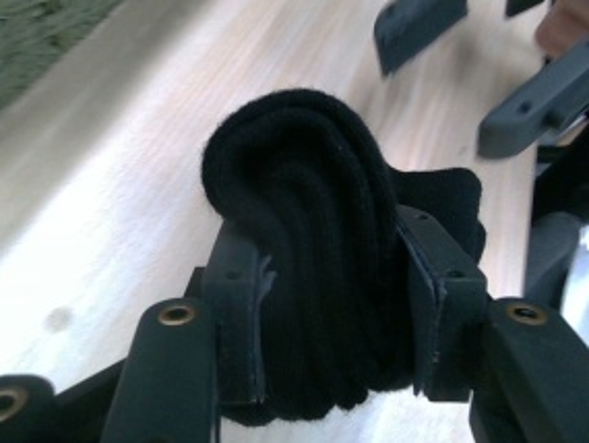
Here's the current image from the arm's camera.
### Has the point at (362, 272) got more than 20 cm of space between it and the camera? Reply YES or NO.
NO

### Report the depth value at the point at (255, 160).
The point at (255, 160) sits about 8.8 cm away.

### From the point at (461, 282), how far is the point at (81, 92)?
About 13.4 cm apart.

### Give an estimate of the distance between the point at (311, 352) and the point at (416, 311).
It comes to 2.1 cm.

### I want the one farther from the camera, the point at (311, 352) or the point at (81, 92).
Farther: the point at (81, 92)

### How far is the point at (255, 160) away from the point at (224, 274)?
Estimated: 2.4 cm.

